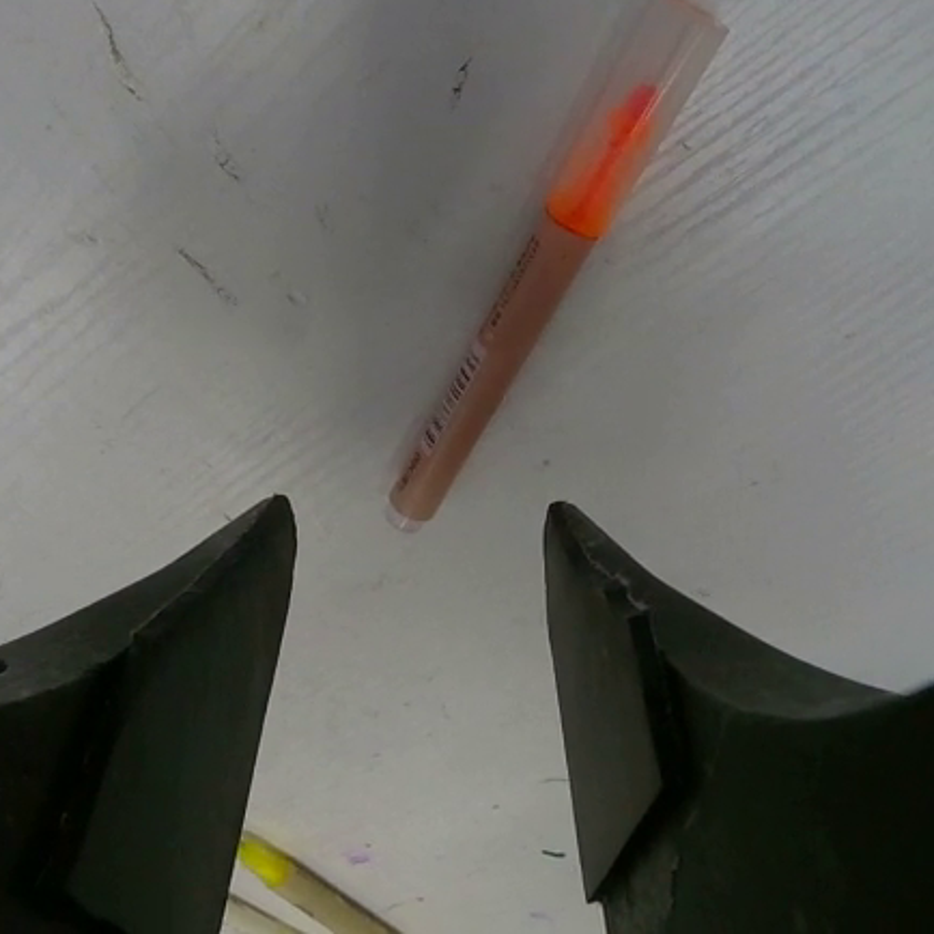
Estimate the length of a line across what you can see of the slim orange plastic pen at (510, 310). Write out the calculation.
Actual span ≈ 12.1 cm
Endpoints: (390, 509), (695, 7)
Apparent span = sqrt((695 - 390)^2 + (509 - 7)^2) = 587 px
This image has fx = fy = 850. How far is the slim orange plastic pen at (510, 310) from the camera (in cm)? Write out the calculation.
Depth = focal length * actual span / apparent span = 850 * 12.1 / 587 = 17.5 cm
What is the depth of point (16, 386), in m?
0.19
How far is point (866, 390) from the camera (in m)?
0.17
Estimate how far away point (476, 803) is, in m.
0.27
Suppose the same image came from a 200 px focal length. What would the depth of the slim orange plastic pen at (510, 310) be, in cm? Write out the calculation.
Depth = focal length * actual span / apparent span = 200 * 12.1 / 587 = 4.1 cm
